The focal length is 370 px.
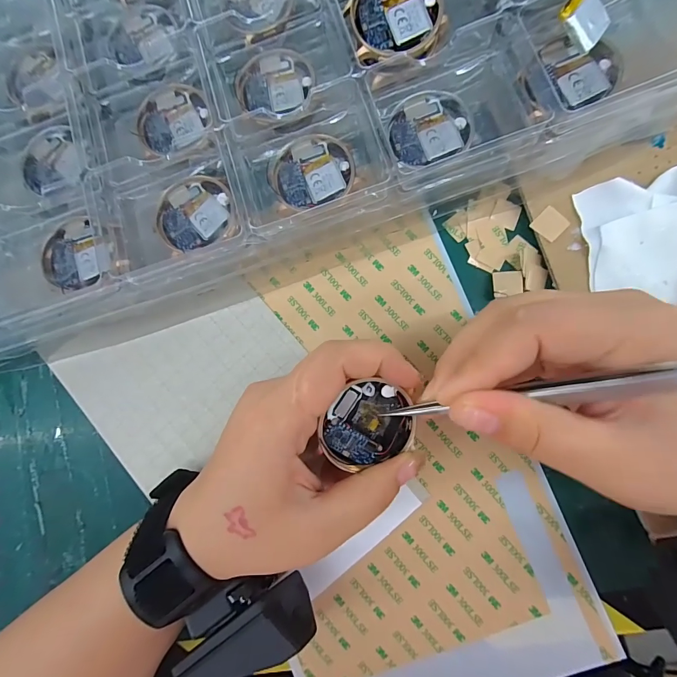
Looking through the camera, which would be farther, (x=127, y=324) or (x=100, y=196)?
(x=127, y=324)

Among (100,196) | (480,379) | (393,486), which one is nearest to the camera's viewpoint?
(480,379)

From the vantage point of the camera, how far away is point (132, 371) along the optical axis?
225 mm

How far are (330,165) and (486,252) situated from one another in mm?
100

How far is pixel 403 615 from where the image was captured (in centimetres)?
20.1

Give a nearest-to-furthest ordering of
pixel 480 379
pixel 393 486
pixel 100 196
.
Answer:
pixel 480 379 < pixel 393 486 < pixel 100 196

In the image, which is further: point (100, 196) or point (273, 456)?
point (100, 196)

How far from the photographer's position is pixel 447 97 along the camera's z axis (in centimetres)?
19.2

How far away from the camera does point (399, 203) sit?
174mm

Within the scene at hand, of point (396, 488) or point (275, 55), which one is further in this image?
point (275, 55)

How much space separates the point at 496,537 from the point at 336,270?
0.573 ft

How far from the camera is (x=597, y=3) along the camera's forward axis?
0.163m

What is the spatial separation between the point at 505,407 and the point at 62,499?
26.0 cm

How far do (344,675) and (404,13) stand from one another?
350 mm

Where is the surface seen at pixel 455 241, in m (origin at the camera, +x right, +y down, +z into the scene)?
(0.069, -0.057, 0.213)

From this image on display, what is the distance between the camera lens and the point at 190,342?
22.3cm

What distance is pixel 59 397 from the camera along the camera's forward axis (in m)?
0.230

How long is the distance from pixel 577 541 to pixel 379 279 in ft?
0.589

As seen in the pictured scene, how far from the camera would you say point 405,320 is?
212 millimetres

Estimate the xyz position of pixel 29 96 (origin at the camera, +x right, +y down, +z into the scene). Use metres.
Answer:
(-0.180, -0.141, 0.213)

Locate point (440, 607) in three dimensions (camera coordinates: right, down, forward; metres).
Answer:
(0.056, 0.147, 0.199)

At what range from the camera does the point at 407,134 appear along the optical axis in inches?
7.59

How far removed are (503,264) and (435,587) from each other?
18.4 cm
